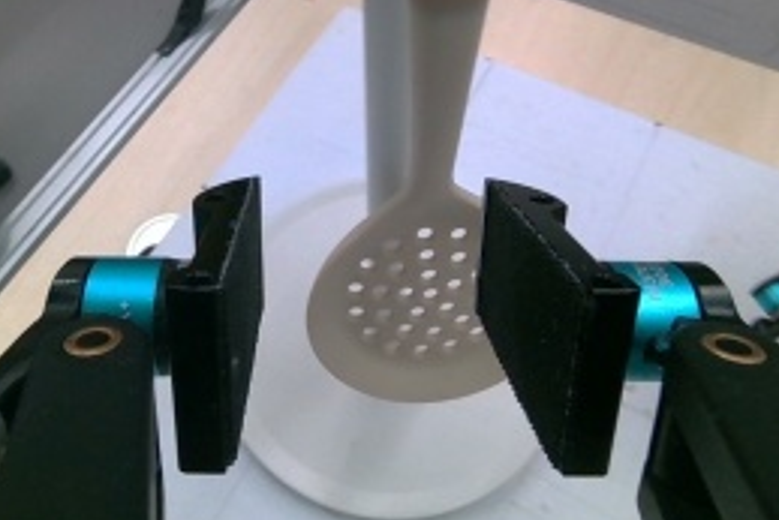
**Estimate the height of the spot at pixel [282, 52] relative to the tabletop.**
Approximately 0.0cm.

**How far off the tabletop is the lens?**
Approximately 39.0cm.

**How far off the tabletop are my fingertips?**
Approximately 28.9cm.

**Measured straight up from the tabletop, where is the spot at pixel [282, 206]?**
Approximately 1.6cm.

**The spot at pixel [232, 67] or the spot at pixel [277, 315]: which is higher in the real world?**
The spot at pixel [277, 315].

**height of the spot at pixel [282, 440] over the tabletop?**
Approximately 1.8cm.

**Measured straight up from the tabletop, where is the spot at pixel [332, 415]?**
Approximately 1.7cm.

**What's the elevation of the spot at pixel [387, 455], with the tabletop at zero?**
Approximately 1.6cm.

